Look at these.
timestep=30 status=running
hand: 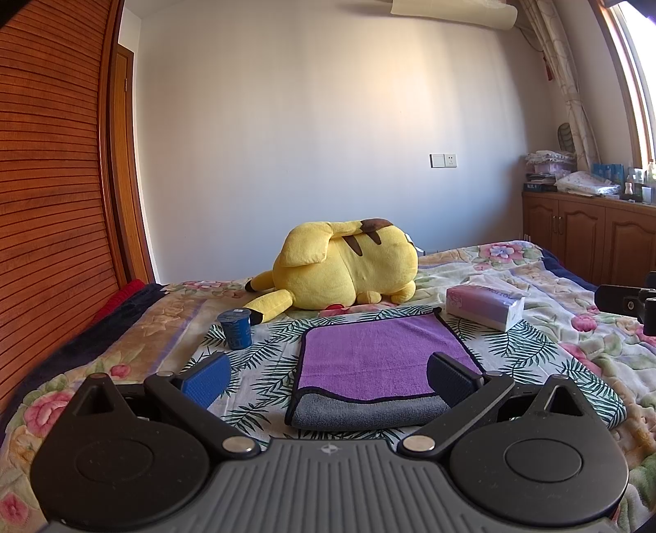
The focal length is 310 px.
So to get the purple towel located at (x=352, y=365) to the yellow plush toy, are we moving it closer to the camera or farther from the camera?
farther
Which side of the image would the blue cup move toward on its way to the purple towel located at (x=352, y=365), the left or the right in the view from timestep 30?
right
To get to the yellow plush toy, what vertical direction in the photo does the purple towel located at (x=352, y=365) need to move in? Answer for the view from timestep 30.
up
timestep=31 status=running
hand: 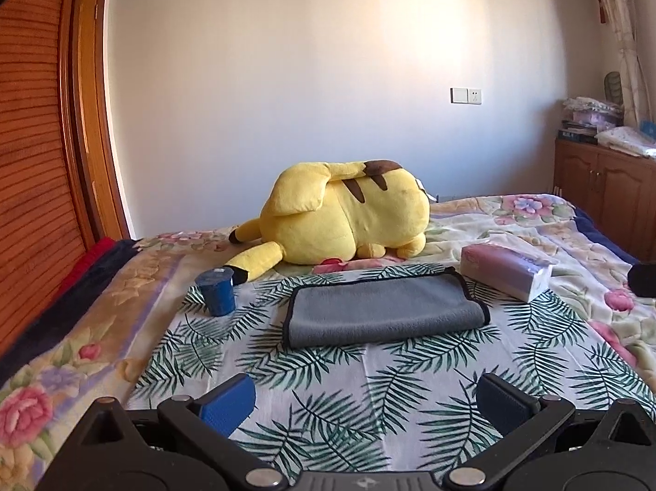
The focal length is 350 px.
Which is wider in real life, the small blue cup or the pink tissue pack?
the pink tissue pack
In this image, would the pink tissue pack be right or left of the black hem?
right
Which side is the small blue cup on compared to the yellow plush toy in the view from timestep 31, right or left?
left
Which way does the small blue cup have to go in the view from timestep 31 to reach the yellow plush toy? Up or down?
up
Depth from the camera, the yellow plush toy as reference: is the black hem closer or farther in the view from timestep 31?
closer
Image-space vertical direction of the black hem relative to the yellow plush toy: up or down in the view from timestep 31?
down
